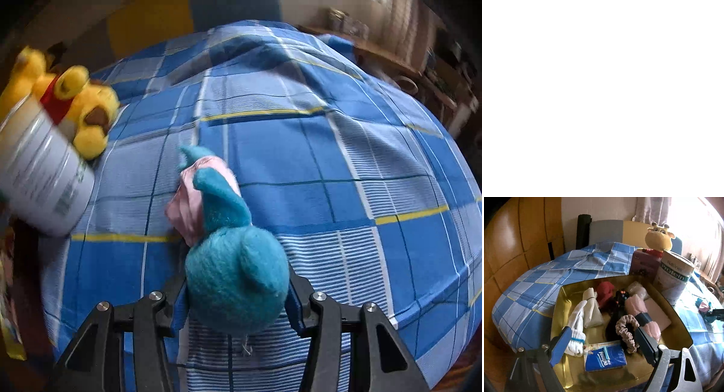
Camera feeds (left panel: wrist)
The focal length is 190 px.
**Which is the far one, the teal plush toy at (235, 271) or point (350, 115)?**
point (350, 115)

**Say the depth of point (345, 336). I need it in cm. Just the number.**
10.1

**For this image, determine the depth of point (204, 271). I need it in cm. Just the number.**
8.1

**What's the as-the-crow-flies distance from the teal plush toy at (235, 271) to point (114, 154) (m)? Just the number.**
0.245

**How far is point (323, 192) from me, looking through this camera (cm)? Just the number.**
15.8

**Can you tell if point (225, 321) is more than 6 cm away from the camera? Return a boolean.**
True

